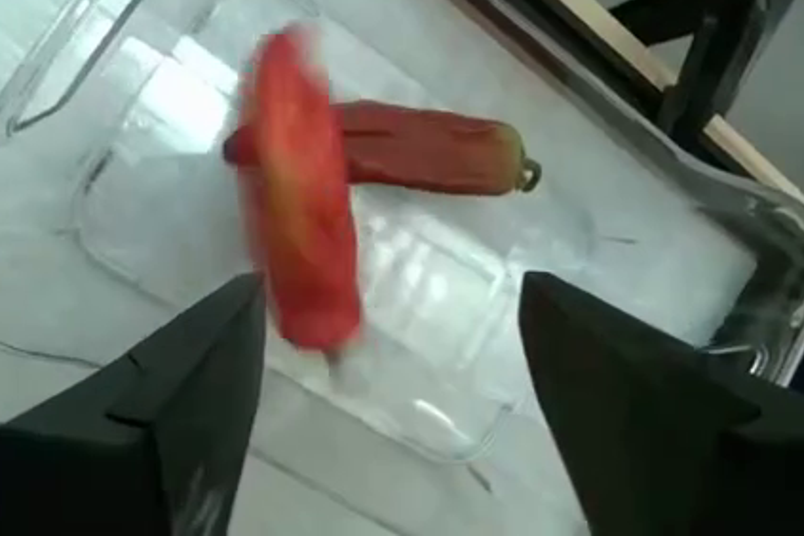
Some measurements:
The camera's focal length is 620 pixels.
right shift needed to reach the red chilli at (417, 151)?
yes
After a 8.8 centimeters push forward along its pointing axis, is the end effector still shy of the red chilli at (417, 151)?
yes
